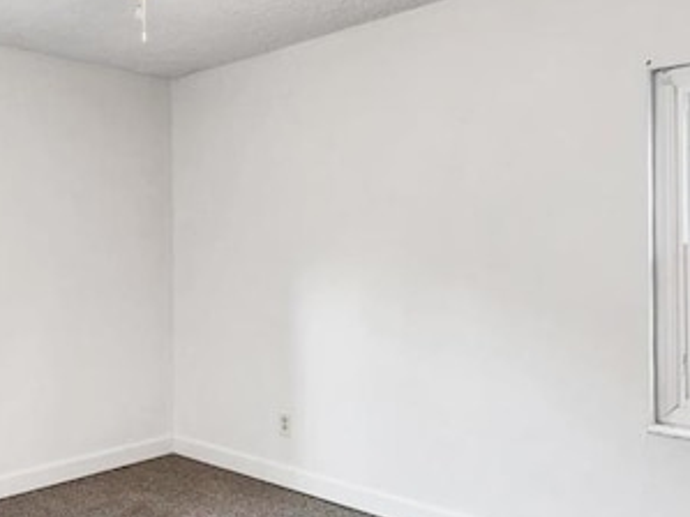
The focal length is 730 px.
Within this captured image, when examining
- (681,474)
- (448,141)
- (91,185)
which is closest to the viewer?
(681,474)

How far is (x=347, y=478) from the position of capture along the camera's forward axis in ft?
12.0

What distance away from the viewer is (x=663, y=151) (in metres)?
2.83

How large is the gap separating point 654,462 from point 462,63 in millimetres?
1726

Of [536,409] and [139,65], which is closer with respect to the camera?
[536,409]

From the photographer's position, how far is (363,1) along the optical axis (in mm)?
3229

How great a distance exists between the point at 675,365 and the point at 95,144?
119 inches

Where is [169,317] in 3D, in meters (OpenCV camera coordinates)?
(-1.10, 0.37, 4.45)

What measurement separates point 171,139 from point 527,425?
2.65 m

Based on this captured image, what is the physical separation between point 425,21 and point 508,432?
1.81 metres

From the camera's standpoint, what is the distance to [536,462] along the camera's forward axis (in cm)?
308

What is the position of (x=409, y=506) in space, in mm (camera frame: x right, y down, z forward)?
(273, 1124, 3433)

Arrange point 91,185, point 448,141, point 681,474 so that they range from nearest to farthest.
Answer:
point 681,474 → point 448,141 → point 91,185

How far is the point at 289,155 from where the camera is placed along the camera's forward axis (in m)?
3.89

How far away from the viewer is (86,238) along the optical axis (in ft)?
13.1

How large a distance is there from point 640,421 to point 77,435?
2.79 meters

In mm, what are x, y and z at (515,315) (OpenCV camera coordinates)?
(674, 228, 3135)

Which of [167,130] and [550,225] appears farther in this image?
[167,130]

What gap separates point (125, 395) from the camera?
420 centimetres

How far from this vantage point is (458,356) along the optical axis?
130 inches

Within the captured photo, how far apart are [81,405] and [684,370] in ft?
9.58

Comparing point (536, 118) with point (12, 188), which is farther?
point (12, 188)

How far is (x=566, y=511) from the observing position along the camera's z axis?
302 cm
